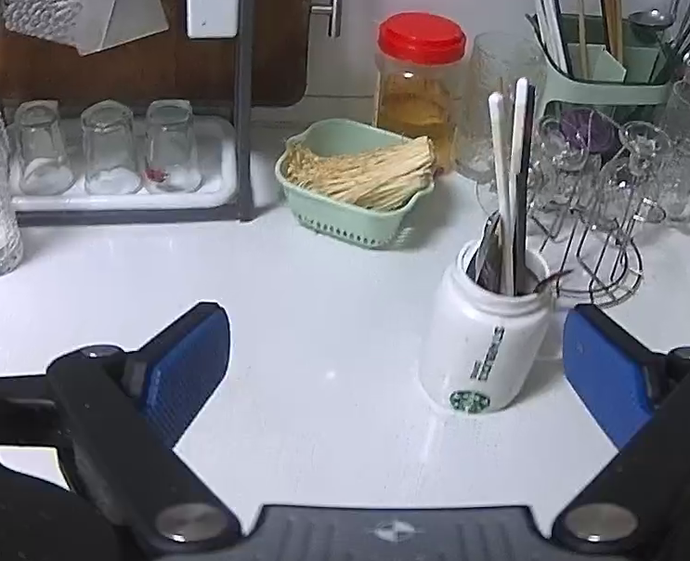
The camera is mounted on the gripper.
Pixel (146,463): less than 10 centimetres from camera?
yep
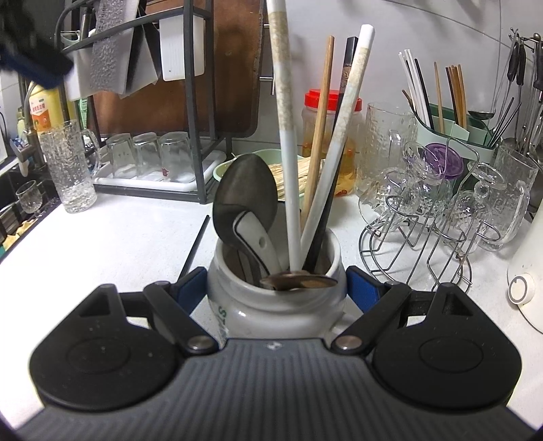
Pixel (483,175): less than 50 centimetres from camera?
yep
